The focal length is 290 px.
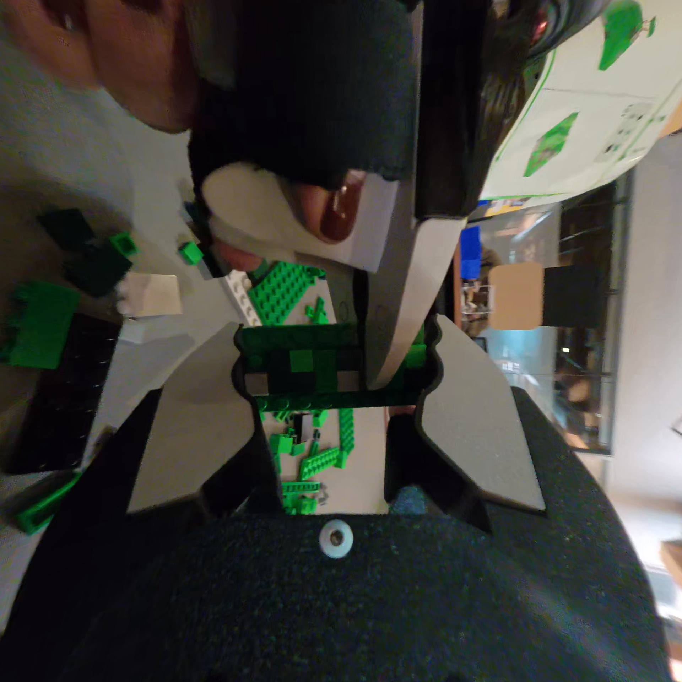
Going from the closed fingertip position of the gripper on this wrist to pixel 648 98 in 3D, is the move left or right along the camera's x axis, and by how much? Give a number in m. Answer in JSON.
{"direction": "right", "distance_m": 0.312}

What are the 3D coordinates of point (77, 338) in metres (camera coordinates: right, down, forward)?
(-0.086, -0.001, 0.094)

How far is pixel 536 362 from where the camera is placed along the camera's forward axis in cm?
343.2

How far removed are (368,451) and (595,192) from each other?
4.139 m

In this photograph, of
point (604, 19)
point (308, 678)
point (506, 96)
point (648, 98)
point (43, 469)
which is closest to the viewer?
point (308, 678)

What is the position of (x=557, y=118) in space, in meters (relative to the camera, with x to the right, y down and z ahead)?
(0.211, -0.217, 0.279)

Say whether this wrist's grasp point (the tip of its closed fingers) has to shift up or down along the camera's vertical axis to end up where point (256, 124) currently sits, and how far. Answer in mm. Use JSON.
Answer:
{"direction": "up", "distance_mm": 29}

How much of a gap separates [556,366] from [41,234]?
4210mm

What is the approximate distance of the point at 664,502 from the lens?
314.7 cm

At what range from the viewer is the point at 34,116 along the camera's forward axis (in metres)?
0.086

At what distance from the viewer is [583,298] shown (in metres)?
1.281

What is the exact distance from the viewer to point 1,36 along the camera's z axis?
8.0cm

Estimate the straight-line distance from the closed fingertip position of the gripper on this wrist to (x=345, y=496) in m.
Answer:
0.246

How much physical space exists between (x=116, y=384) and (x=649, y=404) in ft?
14.857

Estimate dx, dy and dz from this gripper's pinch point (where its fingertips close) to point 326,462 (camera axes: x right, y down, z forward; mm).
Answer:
(-11, 119, 113)

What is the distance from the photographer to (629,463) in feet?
10.540

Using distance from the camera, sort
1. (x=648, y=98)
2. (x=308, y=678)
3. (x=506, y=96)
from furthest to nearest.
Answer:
(x=648, y=98)
(x=506, y=96)
(x=308, y=678)

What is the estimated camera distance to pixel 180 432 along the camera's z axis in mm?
73

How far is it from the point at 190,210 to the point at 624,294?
416.3 cm

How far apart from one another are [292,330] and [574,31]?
15.7 centimetres

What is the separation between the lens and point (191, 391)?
0.280 feet

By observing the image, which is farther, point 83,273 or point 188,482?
point 83,273

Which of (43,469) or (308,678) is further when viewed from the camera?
(43,469)

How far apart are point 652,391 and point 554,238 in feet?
6.305

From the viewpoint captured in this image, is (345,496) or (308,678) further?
(345,496)

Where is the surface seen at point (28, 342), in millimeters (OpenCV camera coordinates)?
(-86, 1, 79)

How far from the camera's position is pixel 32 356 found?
0.080m
